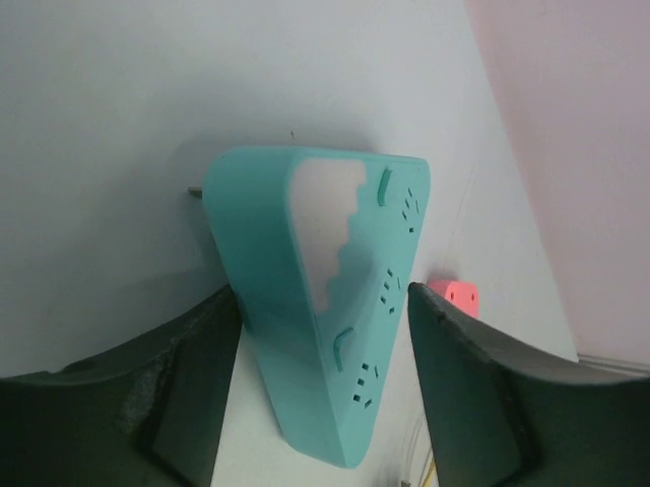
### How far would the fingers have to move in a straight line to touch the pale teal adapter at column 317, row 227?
About 0.041 m.

